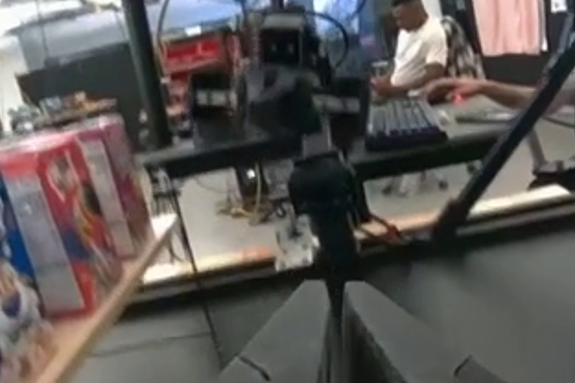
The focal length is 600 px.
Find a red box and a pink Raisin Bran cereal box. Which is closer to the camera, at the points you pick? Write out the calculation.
Red box: pixel (41, 162), depth ≈ 39.6 cm
Pink Raisin Bran cereal box: pixel (102, 139), depth ≈ 51.0 cm
Depths: 39.6 < 51.0
Closer: red box
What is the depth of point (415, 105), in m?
1.461
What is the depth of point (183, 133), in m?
1.337
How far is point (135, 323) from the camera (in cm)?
77.1
